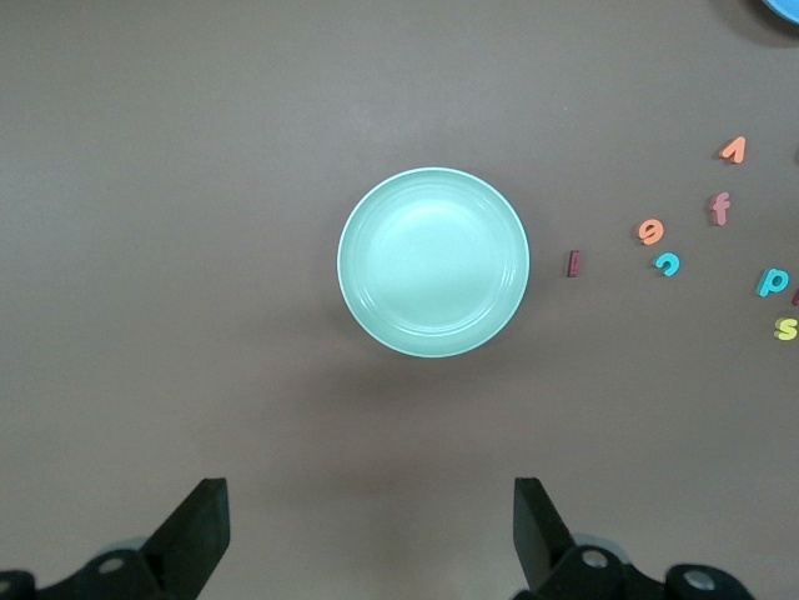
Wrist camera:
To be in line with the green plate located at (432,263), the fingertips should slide 4.1 centimeters to the right.
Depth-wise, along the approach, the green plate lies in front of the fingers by 36.2 centimeters.
